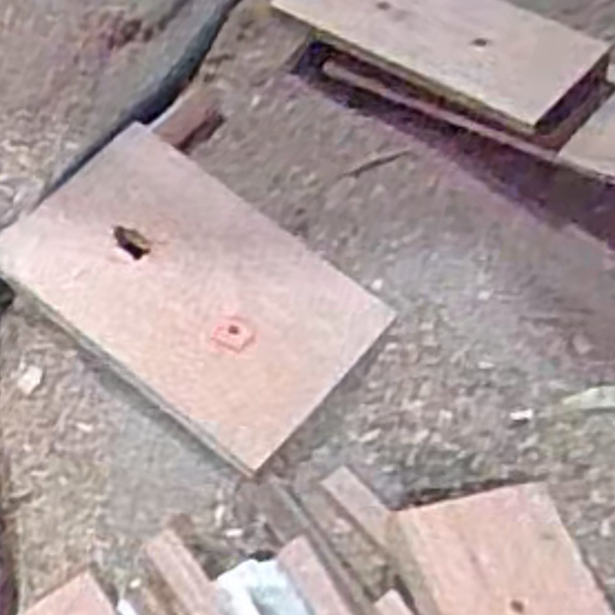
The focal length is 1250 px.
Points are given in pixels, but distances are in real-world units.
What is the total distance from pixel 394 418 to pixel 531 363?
52 mm

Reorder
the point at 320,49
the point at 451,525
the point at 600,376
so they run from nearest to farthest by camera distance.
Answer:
1. the point at 451,525
2. the point at 600,376
3. the point at 320,49

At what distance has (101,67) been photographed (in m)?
0.515

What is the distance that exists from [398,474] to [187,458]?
71mm

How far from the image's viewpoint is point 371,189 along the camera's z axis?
0.484 m

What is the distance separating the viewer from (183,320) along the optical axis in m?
0.439

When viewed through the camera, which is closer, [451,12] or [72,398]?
[72,398]

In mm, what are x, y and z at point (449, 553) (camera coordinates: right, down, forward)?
(44, 77, 400)

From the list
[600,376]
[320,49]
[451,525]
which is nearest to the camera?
[451,525]

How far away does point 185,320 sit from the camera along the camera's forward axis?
43.9 cm

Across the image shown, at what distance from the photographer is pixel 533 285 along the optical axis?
46.4 cm

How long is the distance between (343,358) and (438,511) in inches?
2.54

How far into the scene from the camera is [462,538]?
0.403 meters

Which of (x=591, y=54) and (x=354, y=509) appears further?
(x=591, y=54)

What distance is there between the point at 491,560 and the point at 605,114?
172 mm

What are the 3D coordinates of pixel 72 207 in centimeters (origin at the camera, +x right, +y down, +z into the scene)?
(-8.7, -3.7, 45.8)

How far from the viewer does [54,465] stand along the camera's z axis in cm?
42.3

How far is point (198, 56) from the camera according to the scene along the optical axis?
523 mm

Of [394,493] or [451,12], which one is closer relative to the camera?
[394,493]

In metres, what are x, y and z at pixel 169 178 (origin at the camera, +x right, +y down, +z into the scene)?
(-0.051, -0.048, 0.466)

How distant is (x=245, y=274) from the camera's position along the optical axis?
0.448 metres

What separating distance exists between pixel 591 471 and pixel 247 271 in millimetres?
135
